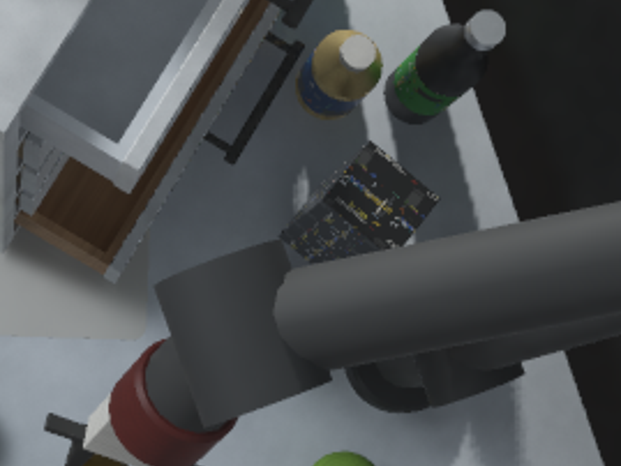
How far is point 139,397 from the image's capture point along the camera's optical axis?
912 millimetres

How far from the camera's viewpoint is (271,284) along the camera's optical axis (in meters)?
0.854

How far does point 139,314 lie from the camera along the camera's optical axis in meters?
1.364

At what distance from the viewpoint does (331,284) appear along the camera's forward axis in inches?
33.45

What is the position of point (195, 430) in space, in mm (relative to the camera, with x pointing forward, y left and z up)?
(913, 69, -119)

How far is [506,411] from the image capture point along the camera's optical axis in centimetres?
142.1

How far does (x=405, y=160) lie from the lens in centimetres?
143.8

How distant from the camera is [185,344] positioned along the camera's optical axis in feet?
2.814

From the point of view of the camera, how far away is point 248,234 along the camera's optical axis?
1.397 metres

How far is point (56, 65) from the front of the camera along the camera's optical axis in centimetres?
96.2
